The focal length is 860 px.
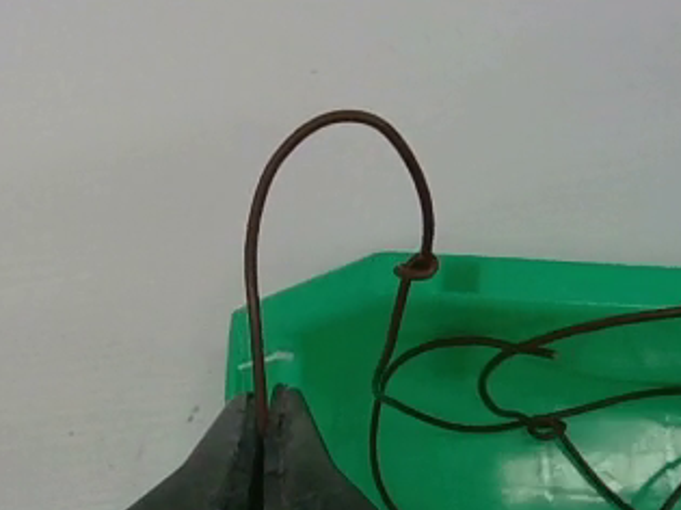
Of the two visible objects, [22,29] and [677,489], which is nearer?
[677,489]

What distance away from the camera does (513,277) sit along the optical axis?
165 millimetres

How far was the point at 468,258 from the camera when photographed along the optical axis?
168 mm

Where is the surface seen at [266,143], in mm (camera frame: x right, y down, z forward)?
(-23, -35, 269)

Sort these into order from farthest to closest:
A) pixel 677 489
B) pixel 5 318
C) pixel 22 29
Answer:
pixel 22 29 > pixel 5 318 > pixel 677 489

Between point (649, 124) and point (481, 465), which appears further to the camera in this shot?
point (649, 124)

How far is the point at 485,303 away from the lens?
0.536ft

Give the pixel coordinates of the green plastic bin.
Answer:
(349, 344)

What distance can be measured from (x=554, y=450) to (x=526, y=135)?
95 millimetres

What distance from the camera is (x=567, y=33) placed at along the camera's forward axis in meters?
0.27

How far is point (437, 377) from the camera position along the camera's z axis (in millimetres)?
227

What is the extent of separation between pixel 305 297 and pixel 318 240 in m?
0.08

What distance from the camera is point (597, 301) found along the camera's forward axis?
0.525ft

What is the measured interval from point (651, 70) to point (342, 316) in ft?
0.50

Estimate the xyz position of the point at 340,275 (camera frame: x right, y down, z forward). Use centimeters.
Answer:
(0.0, 0.4, 17.2)

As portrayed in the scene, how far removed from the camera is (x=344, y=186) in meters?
0.26

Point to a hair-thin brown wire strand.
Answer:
(338, 115)

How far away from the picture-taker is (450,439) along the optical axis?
225mm

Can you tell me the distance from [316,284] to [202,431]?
0.282ft
